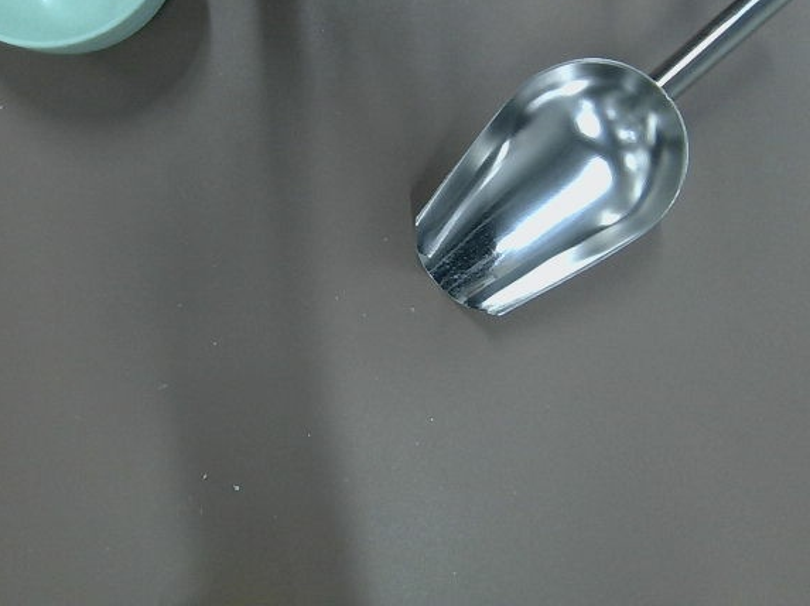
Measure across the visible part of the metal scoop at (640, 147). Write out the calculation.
Physical size ≈ 8.5 cm
Edges: (584, 58), (674, 200)
Apparent size = √((674 − 584)² + (200 − 58)²) = 168 px
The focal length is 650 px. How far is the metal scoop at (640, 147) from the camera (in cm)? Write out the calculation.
Depth = focal length × physical size ÷ apparent size = 650 × 8.5 ÷ 168 = 32.9 cm
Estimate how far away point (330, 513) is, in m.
0.374
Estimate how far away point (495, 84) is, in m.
0.374
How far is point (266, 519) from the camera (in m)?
0.376
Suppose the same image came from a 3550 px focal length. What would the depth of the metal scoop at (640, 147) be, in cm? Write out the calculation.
Depth = focal length × physical size ÷ apparent size = 3550 × 8.5 ÷ 168 = 179.6 cm
